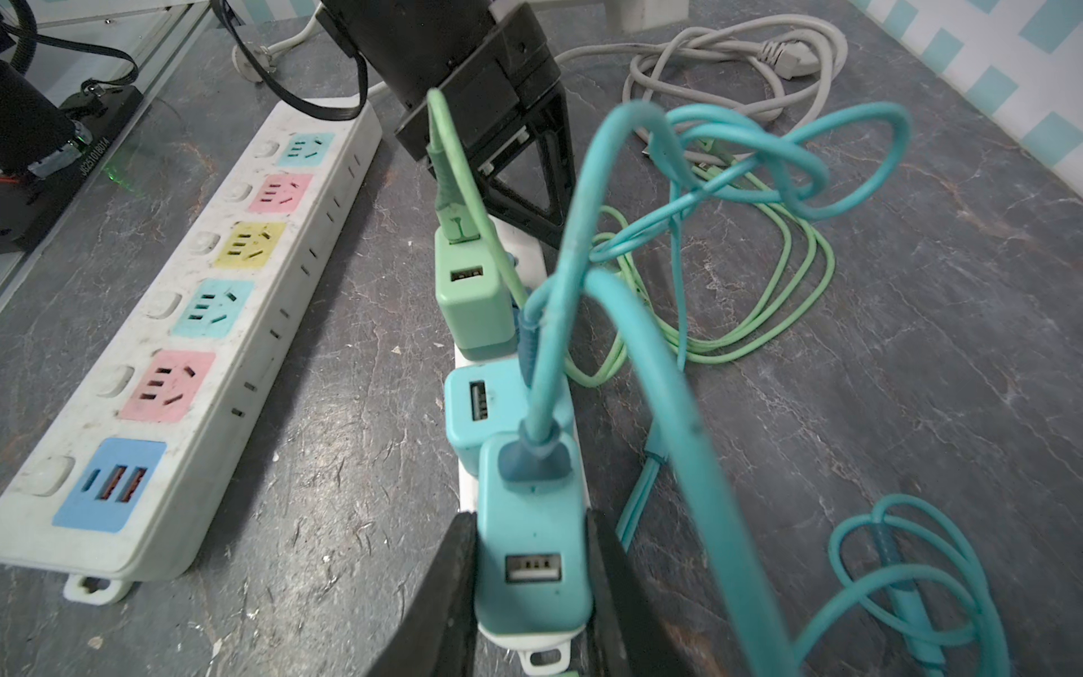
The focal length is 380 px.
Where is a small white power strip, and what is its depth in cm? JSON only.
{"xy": [110, 499], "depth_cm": 15.8}
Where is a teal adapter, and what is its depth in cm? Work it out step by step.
Pixel: (532, 586)
Edge pixels: (478, 534), (585, 532)
Size in pixels = √((585 - 478)² + (534 - 532)²) = 107 px
True size ≈ 2.3 cm
Distance from the camera = focal length · true size / size in pixels = 380 · 2.3 / 107 = 8.2 cm
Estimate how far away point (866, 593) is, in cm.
14.2
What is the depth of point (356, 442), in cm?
19.3
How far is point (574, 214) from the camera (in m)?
0.064
